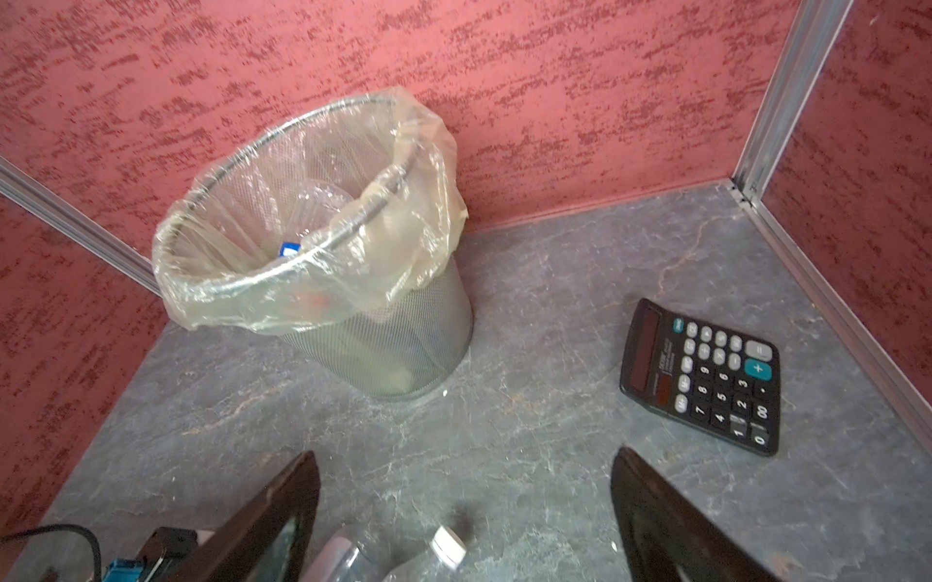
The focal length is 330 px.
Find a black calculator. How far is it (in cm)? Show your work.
Location: (700, 370)
Edges: (690, 425), (724, 327)
Apparent size = √((724 − 690)² + (425 − 327)²) = 104 px
Actual size ≈ 11.6 cm
Depth = focal length × actual size ÷ apparent size = 330 × 11.6 ÷ 104 = 36.8 cm
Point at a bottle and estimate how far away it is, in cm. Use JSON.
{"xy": [448, 544], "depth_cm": 30.7}
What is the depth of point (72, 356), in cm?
61.6
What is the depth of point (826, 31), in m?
0.374
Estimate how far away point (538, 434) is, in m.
0.381
